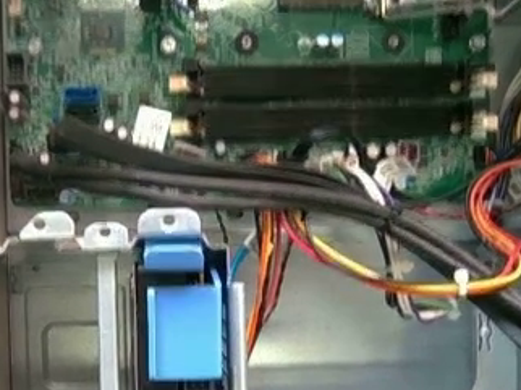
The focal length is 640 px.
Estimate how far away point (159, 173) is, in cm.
25.1
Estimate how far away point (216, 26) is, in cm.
32.0
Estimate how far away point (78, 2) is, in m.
0.317
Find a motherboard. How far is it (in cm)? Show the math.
Location: (204, 10)
Edges: (6, 27), (489, 31)
Size in pixels = √((489 − 6)² + (31 − 27)²) = 483 px
Physical size ≈ 24.5 cm
Distance from the camera = focal length × physical size / size in pixels = 640 × 24.5 / 483 = 32.5 cm
